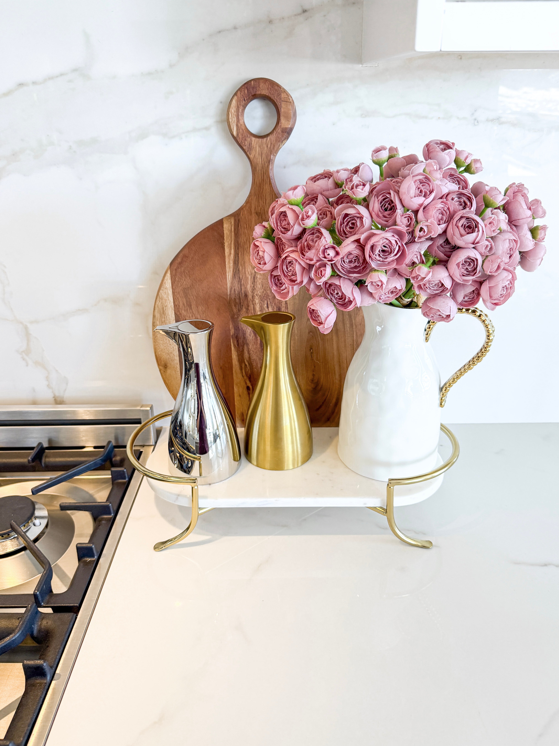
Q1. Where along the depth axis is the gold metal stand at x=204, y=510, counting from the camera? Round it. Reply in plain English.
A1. Along the camera's viewing axis, the gold metal stand at x=204, y=510 is 0.88 m out.

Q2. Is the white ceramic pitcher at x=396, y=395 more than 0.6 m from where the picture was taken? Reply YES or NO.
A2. YES

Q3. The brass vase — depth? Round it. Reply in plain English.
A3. The depth of the brass vase is 0.87 m.

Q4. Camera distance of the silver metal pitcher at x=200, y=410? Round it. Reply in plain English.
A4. The silver metal pitcher at x=200, y=410 sits 0.86 m from the camera.

